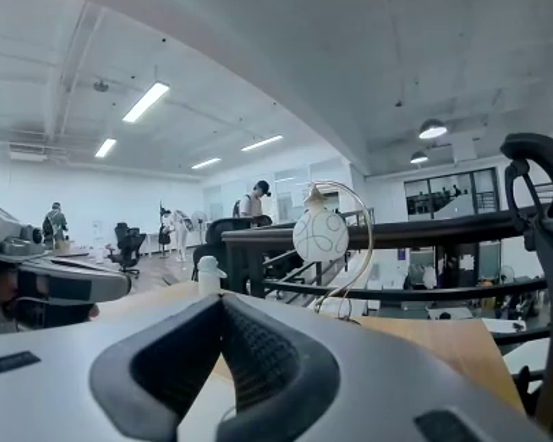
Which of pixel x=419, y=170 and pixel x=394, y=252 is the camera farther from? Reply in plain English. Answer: Of the two, pixel x=419, y=170 and pixel x=394, y=252, the farther is pixel x=394, y=252.
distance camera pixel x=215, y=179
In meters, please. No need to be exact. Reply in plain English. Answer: Seen from the camera, pixel x=215, y=179 lies at a depth of 5.4 meters.
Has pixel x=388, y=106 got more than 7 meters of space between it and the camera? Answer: No
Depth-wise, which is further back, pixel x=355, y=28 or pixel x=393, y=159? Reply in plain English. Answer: Of the two, pixel x=355, y=28 and pixel x=393, y=159, the farther is pixel x=393, y=159.
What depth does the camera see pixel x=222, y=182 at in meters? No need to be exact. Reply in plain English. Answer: The range from the camera to pixel x=222, y=182 is 5.5 meters.
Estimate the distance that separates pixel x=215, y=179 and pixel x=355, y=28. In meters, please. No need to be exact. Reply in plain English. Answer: Pixel x=215, y=179 and pixel x=355, y=28 are 4.6 meters apart.
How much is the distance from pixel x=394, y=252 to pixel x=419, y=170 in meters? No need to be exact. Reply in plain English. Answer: Straight-line distance, pixel x=394, y=252 to pixel x=419, y=170: 2.5 meters.
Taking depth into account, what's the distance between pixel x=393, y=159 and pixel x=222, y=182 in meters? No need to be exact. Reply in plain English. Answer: distance from pixel x=393, y=159 to pixel x=222, y=182 is roughly 4.9 meters
